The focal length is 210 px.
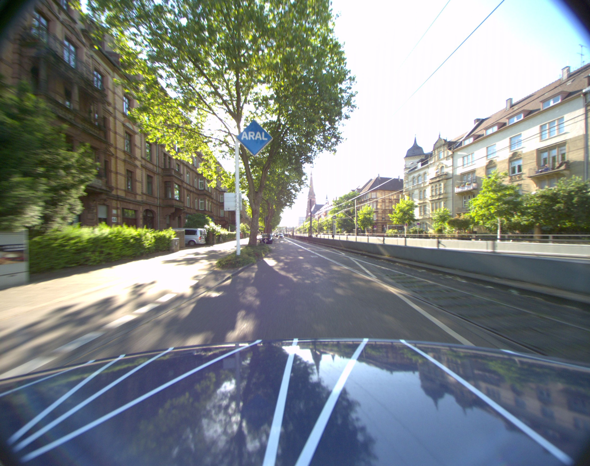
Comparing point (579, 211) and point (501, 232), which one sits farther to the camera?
point (501, 232)

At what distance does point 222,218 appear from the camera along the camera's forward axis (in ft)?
174

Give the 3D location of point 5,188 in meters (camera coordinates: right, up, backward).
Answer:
(-7.54, 1.21, -5.38)

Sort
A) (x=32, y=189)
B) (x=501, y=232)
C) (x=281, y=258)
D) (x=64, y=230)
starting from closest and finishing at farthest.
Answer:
(x=32, y=189) → (x=64, y=230) → (x=281, y=258) → (x=501, y=232)

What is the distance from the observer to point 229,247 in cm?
2199

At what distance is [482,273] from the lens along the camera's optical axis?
6.15m

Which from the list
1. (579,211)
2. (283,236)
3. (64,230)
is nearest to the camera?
(64,230)

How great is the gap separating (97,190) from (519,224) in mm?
39352

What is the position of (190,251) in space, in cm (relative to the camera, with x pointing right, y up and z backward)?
(-892, -136, -1745)

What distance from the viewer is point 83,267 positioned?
8255mm

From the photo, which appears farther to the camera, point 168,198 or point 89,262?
point 168,198

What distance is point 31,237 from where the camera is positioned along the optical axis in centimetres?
662

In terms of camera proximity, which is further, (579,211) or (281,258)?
(579,211)

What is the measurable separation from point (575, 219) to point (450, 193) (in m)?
21.2

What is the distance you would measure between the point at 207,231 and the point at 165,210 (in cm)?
597

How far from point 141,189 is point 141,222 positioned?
3414 mm

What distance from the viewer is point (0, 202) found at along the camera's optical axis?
5156 mm

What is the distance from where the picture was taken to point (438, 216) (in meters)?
32.9

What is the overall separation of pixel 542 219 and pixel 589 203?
296 cm

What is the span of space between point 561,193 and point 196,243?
117 ft

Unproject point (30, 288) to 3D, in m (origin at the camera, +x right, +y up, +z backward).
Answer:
(-7.77, -1.55, -6.06)

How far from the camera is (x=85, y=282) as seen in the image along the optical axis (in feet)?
22.3

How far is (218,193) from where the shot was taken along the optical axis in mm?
51440
